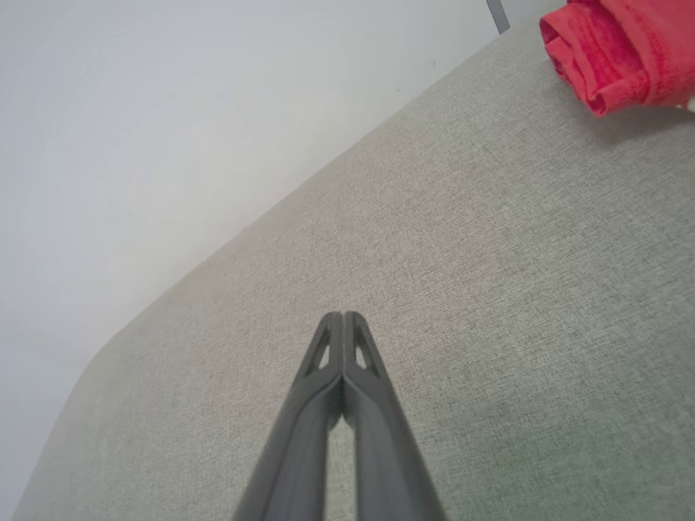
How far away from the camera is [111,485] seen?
317mm

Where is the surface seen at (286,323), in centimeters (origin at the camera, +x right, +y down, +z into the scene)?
(-4.7, 4.9, 27.6)

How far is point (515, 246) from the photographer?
0.193 metres

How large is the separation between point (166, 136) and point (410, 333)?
1.903 ft

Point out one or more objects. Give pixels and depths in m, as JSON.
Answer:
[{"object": "garment", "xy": [657, 51], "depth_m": 0.161}]

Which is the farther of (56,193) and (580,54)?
(56,193)

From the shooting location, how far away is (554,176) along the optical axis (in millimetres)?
202

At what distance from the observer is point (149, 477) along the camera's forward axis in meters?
0.283

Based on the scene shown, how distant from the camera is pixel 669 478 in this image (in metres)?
0.116

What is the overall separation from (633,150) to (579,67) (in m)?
0.057

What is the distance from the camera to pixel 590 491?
0.416 feet

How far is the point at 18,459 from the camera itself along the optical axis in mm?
801

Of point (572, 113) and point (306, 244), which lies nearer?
point (572, 113)

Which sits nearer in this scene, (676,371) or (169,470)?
(676,371)

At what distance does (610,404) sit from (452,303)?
0.267 ft

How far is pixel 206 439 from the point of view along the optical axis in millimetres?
262

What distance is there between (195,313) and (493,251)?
321mm

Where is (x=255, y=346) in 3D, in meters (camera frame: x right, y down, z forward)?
(-0.073, 0.068, 0.284)
